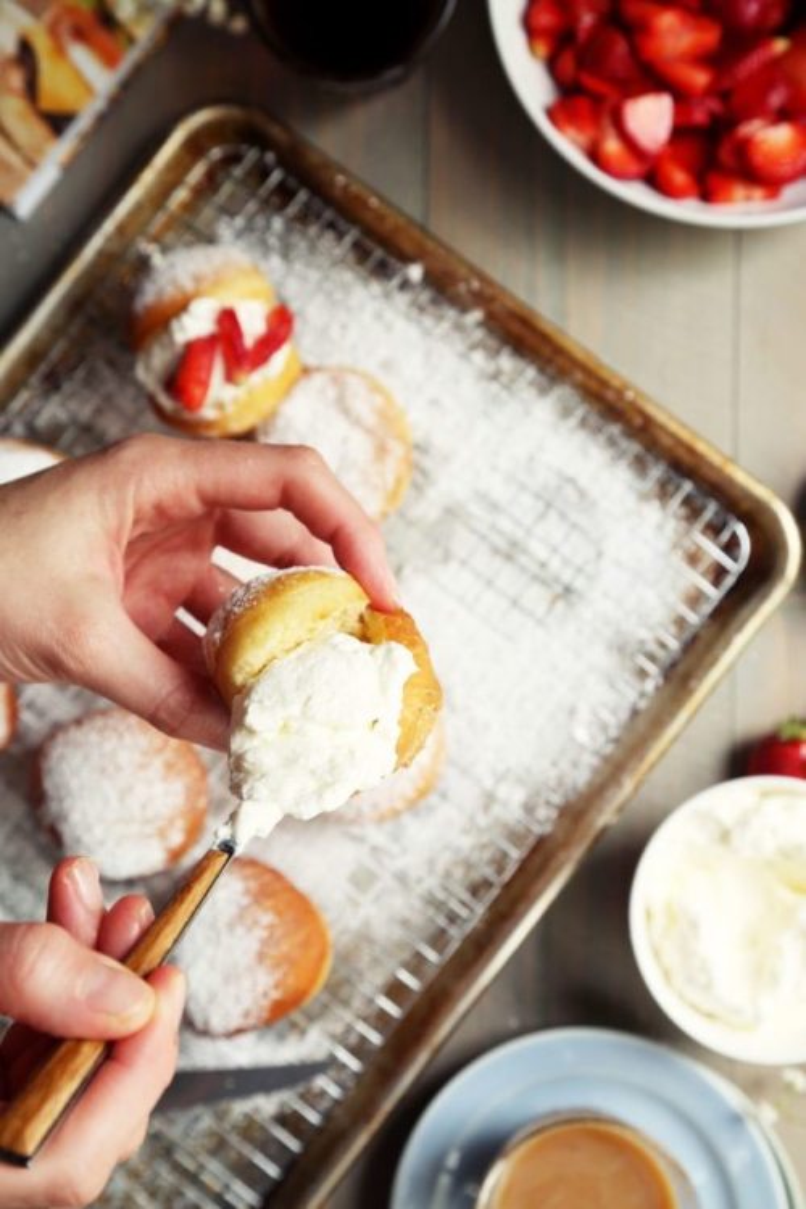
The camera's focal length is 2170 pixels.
The doughnut with strawberry slices at x=213, y=340 lies at a distance from the cream filled doughnut at x=315, y=693 of about 22.7 cm.
From the image, the width of the doughnut with strawberry slices at x=213, y=340 is estimated at 7.7 cm.
Measured from the camera, the farther of the cream filled doughnut at x=315, y=693 and the doughnut with strawberry slices at x=213, y=340 is the doughnut with strawberry slices.
Along the camera's viewing axis, the doughnut at x=310, y=621 is 70.2 cm out.
A gripper closing on the doughnut at x=310, y=621 needs an opening of about 7.5 cm.
